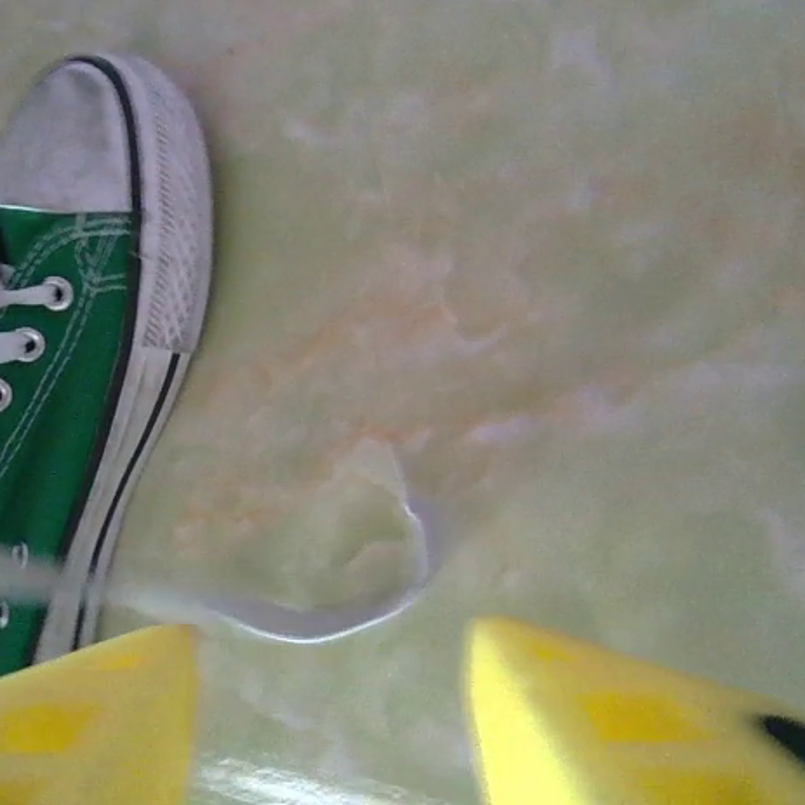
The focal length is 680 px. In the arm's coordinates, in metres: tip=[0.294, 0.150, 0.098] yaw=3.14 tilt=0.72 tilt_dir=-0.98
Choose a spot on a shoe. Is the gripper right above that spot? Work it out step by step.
Shoe: pixel (56, 423)
Going straight down, the gripper lands at: (486, 575)
Gap right in the image ≈ -0.110 m
Gap up in the image ≈ 0.043 m
Image right, in the arm's axes = (cos(yaw), sin(yaw)) = (cos(3.14), sin(3.14)) = (-1.000, 0.002)
Image up, in the arm's axes = (-sin(yaw), cos(yaw)) = (-0.002, -1.000)
Move = gap right * image right + gap up * image up = -0.110 * (-1.000, 0.002) + 0.043 * (-0.002, -1.000) = (0.110, -0.043) m
Goal = tip + move = (0.294, 0.150) + (0.110, -0.043) = (0.404, 0.107) m
Length of the move = sqrt(0.110^2 + (-0.043)^2) = 0.118 m
Lined up (within 0.02 m)? 0.118 >= 0.02, so no
